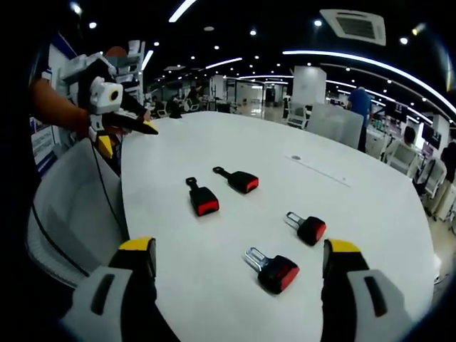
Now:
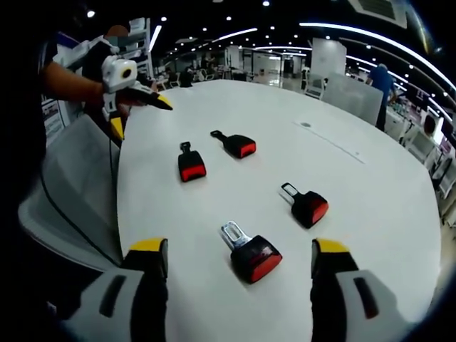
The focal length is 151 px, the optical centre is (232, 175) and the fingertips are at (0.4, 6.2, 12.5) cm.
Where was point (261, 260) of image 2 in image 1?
[283, 274]
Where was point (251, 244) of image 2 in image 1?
[273, 262]
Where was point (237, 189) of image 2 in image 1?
[249, 221]
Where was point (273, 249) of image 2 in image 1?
[292, 263]
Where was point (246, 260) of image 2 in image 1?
[272, 276]
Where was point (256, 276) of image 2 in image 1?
[281, 288]
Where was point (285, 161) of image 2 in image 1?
[284, 193]
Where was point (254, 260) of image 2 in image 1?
[278, 275]
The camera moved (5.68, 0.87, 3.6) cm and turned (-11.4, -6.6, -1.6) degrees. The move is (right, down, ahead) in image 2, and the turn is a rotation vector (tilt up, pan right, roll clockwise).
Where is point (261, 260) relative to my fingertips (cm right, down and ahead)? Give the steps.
In image 1: (283, 274)
Lens distortion: too large to triangulate
Depth ≈ 14.4 cm
Right of the camera ≈ 3.1 cm
Down from the camera ≈ 9.3 cm
From the fingertips = (right, down, depth) − fingertips = (3.1, 9.3, 14.4) − (0.4, 6.2, 12.5) = (2.7, 3.1, 1.9) cm
Between the fingers? no
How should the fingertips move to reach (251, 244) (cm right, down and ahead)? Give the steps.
In image 1: (273, 262)
Lens distortion: too large to triangulate
Depth ≈ 16.2 cm
Right of the camera ≈ 2.1 cm
Down from the camera ≈ 8.0 cm
From the fingertips = (right, down, depth) − fingertips = (2.1, 8.0, 16.2) − (0.4, 6.2, 12.5) = (1.7, 1.8, 3.7) cm
Between the fingers? no
